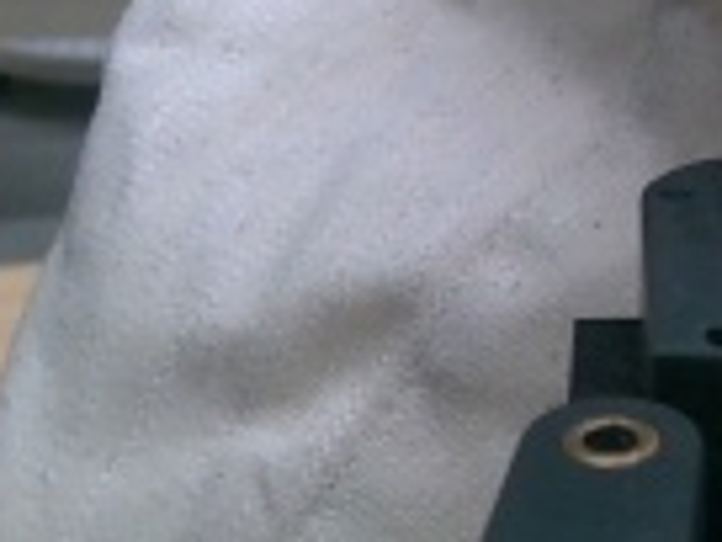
1. Find the difference in distance from the camera, the point at (565, 87) versus the spot at pixel (602, 496). Answer in cm. Answer in a sentence.
Behind the spot at pixel (602, 496), at a greater camera distance, sits the point at (565, 87), by 8.8 centimetres.
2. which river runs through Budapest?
The Danube runs through Budapest.
3. If you measured from the camera, would the spot at pixel (257, 188) or the spot at pixel (560, 523) be closer? Answer in a sentence.
Of the spot at pixel (257, 188) and the spot at pixel (560, 523), the lower depth value goes to the spot at pixel (560, 523).
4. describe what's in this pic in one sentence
A blurry close-up of rumpled, light grey fabric-like material fills most of the view, with dark gripper parts at the lower right, one of which has a brass-coloured ring around a hole.
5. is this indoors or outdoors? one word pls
Indoors
